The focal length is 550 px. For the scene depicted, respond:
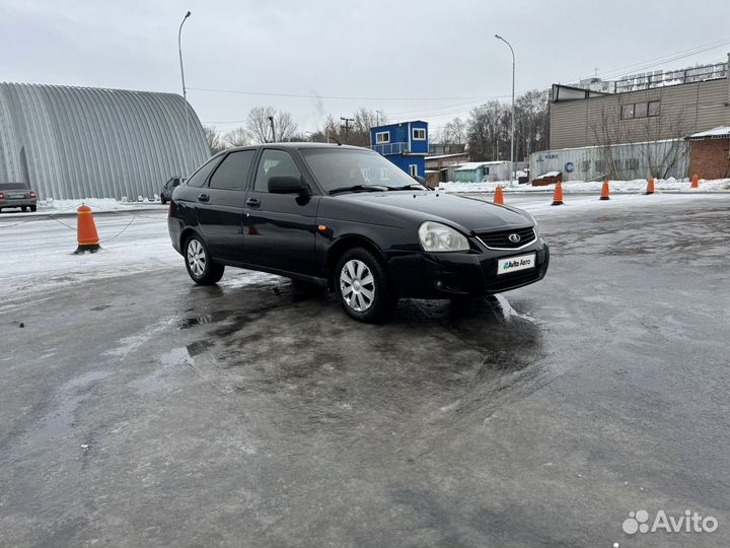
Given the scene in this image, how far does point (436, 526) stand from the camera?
218 cm

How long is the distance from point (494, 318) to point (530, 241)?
80cm

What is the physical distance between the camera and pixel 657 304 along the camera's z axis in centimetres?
553

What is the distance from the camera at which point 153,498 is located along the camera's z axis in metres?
2.41

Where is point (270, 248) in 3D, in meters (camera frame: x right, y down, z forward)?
(-1.01, -0.28, 5.85)

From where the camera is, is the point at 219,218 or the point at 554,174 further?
the point at 554,174

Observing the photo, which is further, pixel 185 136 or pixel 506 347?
pixel 185 136

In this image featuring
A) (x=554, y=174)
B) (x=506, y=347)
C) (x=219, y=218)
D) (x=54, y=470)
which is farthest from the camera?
(x=554, y=174)

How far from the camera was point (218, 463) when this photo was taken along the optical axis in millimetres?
2699

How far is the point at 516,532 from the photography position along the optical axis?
213 cm

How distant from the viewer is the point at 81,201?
109 feet

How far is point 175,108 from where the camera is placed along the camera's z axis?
41.5m

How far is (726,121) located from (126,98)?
41.9 meters

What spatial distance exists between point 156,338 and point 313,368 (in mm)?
1725

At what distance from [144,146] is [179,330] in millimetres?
37014

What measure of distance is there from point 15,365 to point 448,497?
11.8 ft

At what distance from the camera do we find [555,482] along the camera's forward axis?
2457 millimetres

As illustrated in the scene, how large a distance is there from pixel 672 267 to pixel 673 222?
637 centimetres

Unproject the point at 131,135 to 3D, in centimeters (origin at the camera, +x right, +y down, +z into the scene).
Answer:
(-1621, -960, 3791)

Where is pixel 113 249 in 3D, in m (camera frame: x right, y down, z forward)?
(-5.02, -0.49, 10.88)

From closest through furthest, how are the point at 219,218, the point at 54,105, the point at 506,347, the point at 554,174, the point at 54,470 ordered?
the point at 54,470 < the point at 506,347 < the point at 219,218 < the point at 54,105 < the point at 554,174

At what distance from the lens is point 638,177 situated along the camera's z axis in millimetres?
39781

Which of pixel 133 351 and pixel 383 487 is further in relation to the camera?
pixel 133 351
